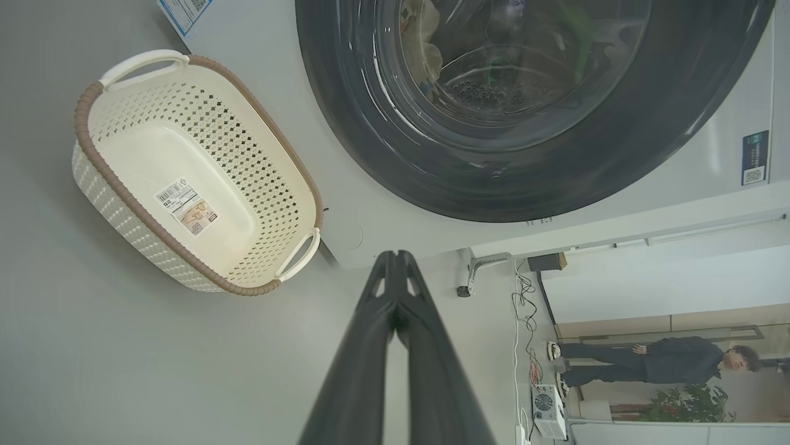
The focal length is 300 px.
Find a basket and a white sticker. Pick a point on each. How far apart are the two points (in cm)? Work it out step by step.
Basket: pixel (193, 178), depth ~ 47.7 cm
White sticker: pixel (179, 198), depth ~ 45.2 cm
Offset in the image plane ~ 3.4 cm
Depth offset = 47.7 - 45.2 = 2.5 cm
Total distance = sqrt(offset in the image plane**2 + depth offset**2) = sqrt(3.4**2 + 2.5**2) = 4.2 cm
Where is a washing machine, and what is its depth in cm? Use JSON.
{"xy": [492, 121], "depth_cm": 44.2}
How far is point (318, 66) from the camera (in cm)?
40.1
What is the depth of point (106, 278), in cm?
36.3
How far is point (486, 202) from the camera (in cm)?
43.7
